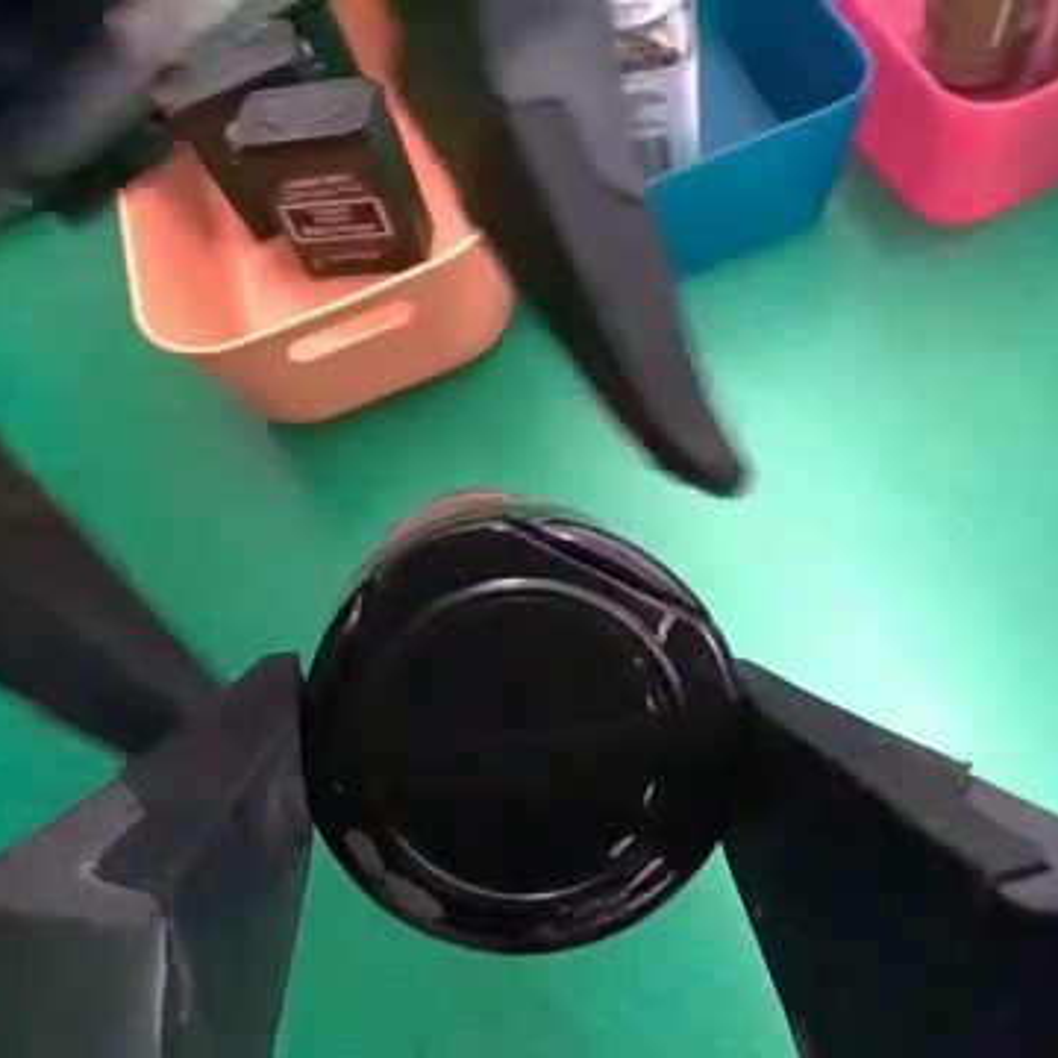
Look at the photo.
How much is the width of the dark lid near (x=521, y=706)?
Approximately 1.7 inches.
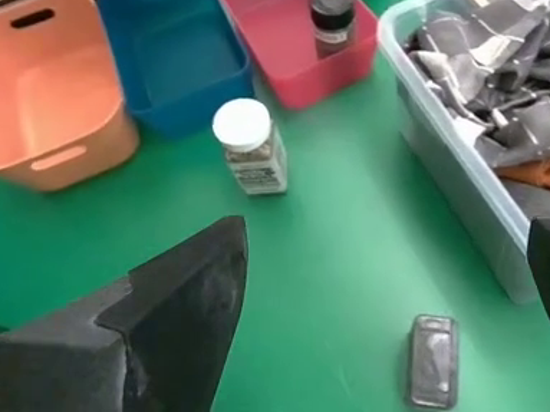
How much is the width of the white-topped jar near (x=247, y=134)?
Approximately 1.9 inches.
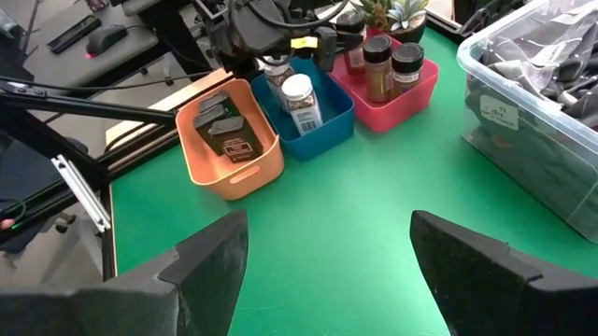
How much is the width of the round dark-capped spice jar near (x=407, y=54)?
Approximately 1.6 inches.
